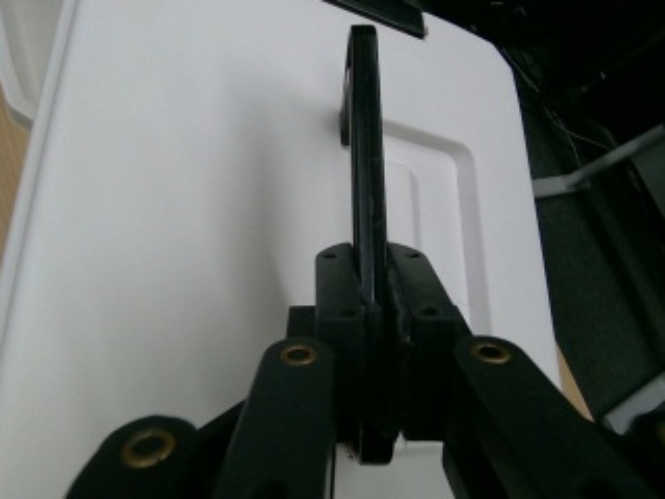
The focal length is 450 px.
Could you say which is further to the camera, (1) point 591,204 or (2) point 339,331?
(1) point 591,204

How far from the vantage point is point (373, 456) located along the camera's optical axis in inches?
3.46

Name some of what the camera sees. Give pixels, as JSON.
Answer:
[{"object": "handle", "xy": [366, 156]}, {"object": "white lid", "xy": [202, 258]}]

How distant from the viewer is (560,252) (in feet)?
5.001

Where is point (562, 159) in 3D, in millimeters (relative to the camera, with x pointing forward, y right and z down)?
(1726, 878, -346)

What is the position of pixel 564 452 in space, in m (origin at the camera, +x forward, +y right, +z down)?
(0.052, 0.027, 0.023)

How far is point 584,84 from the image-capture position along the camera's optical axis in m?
1.719

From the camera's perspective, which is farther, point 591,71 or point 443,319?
point 591,71

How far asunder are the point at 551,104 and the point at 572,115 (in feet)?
0.438

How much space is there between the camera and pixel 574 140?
69.99 inches

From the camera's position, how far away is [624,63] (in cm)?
164.6

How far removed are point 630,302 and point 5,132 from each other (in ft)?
6.048

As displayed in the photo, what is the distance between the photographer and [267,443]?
54 mm

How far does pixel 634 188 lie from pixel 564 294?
722 millimetres

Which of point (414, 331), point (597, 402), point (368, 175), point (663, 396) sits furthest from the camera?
point (663, 396)

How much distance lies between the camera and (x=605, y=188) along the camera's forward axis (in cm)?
178.0

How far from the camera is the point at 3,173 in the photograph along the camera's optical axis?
0.963ft
